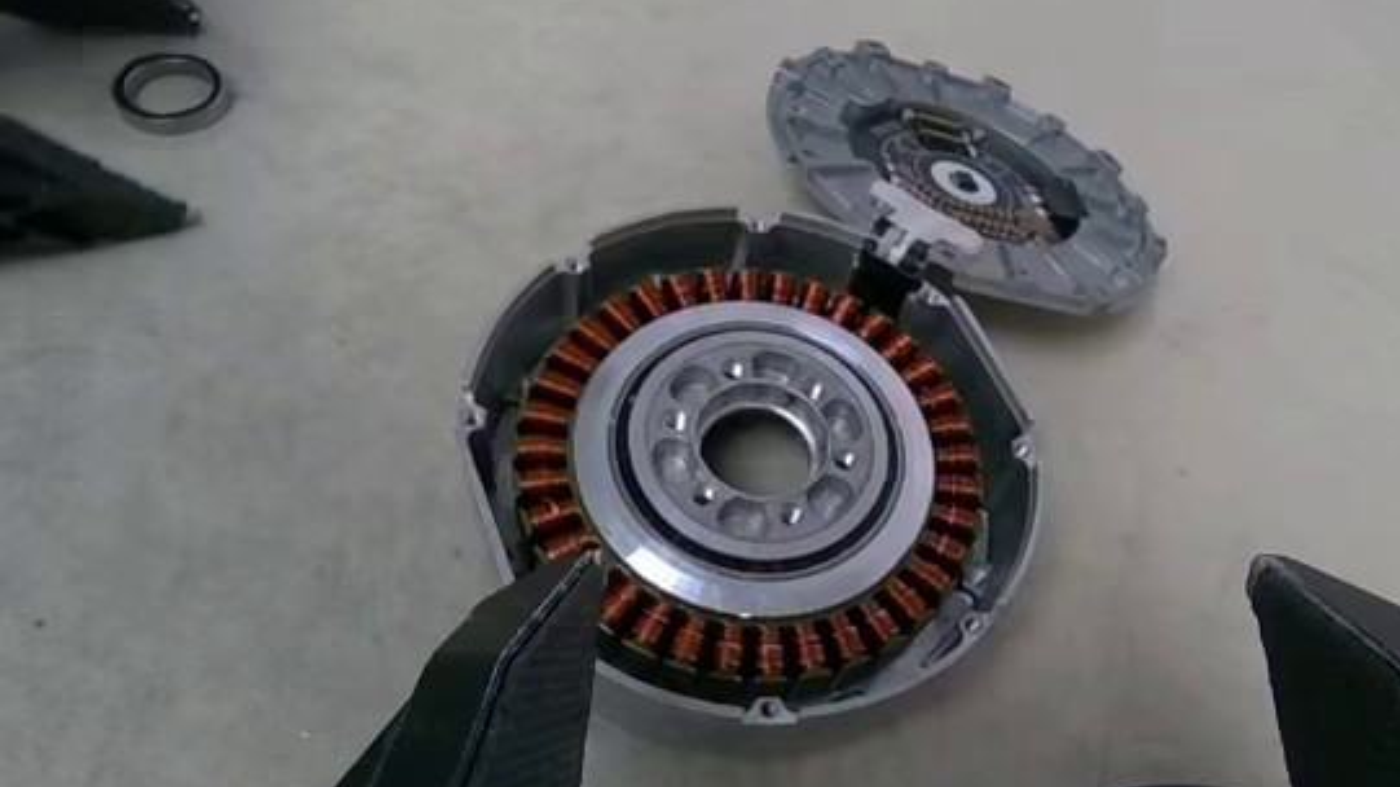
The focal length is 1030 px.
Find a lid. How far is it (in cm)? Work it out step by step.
Location: (883, 130)
Endpoints: (780, 70), (1148, 281)
Apparent span = √((1148 - 780)² + (281 - 70)²) = 424 px
Actual span ≈ 7.8 cm
Depth = focal length × actual span / apparent span = 1030 × 7.8 / 424 = 18.9 cm
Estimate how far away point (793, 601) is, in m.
0.131
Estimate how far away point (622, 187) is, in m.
0.196
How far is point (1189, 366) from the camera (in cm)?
19.6
